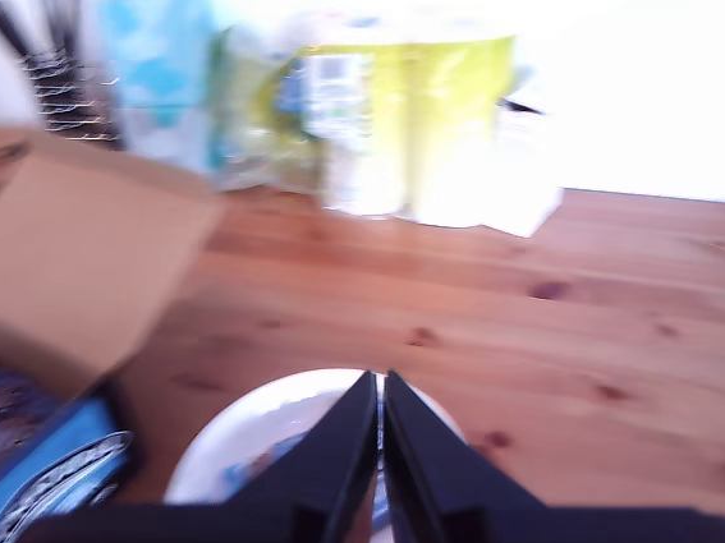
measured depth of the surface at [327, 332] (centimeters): 54.7
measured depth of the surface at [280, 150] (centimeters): 73.7
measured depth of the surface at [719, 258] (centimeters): 60.9
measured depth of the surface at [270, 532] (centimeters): 5.4
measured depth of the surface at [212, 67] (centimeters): 72.3
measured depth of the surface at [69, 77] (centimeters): 80.1
